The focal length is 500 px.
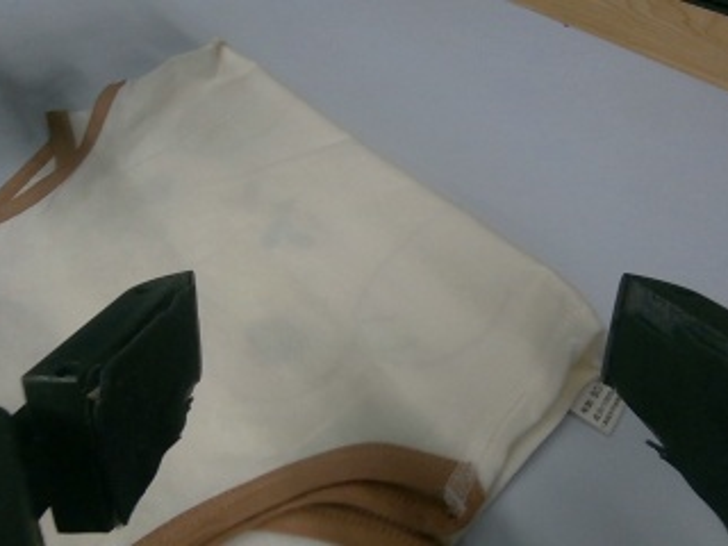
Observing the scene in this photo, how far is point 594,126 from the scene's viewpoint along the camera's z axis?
0.232 meters

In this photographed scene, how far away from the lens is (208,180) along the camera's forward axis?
0.240 meters

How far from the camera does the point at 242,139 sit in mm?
255

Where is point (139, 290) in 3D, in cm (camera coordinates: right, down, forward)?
(-3.9, 0.3, 8.4)

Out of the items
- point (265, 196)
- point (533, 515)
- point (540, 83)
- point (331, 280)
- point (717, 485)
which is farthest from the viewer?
point (540, 83)

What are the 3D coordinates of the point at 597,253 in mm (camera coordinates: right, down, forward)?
(90, -7, 193)

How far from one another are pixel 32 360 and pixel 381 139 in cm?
17.9

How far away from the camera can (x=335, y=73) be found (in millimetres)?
279

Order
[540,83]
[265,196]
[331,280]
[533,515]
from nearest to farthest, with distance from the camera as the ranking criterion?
1. [533,515]
2. [331,280]
3. [265,196]
4. [540,83]

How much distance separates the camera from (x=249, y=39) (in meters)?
0.313

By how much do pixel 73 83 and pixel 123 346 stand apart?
314mm

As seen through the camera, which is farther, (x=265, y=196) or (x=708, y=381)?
(x=265, y=196)

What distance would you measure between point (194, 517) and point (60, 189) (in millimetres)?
184

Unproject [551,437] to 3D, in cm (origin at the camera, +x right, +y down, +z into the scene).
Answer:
(5.9, 5.2, 15.6)

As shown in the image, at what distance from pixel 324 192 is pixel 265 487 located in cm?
12.8

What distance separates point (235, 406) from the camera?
0.563 ft

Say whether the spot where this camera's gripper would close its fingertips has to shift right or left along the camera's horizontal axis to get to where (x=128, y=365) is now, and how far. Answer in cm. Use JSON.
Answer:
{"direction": "left", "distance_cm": 3.9}

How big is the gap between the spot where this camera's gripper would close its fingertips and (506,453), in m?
0.076

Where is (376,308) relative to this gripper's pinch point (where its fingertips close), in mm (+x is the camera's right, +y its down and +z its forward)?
(-1, 7, 76)

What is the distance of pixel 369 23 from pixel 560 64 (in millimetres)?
119

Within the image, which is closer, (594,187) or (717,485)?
(717,485)

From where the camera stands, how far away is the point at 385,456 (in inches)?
6.07

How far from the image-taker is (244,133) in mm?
258

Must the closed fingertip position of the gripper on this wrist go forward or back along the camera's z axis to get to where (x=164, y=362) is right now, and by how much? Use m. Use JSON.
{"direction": "back", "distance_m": 0.035}

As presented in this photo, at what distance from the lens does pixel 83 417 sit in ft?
0.197

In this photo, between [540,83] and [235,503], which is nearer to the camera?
[235,503]

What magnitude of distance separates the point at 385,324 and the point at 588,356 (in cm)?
7.0
